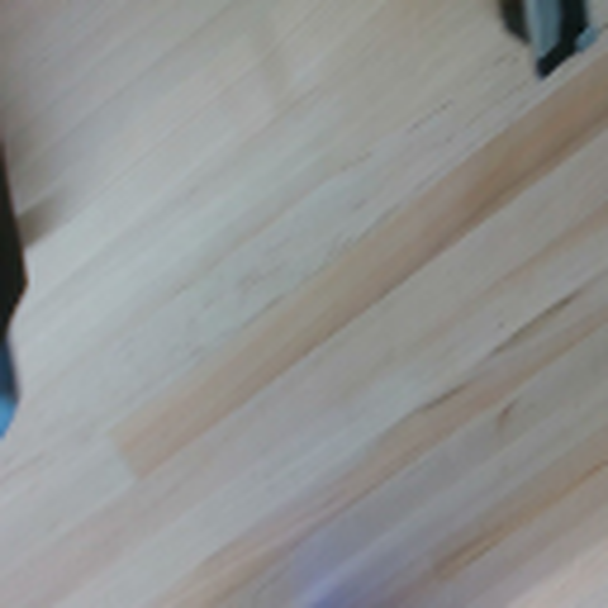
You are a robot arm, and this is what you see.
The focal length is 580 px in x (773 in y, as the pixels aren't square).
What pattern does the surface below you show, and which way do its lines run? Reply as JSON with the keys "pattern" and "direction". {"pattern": "wood grain strips", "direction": "diagonal"}
Tell me if point (586, 182) is nearer to the camera than 0.1 m. no
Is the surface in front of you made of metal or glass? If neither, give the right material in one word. Wood
How much distance lies between point (368, 396) and the desk at pixel (311, 311), point to point? No need to be exact. Tell me briefly. 0.07 m or so.
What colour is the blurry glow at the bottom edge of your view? Bluish purple
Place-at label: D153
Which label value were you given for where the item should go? D153
I want to know how far the desk at pixel (311, 311) is from the camera. No need to be exact. Tell me briefly. That's 0.35 m.
What distance is there between point (254, 586) and point (130, 49)? No need to be exact. Tell me briefly. Just about 0.29 m.
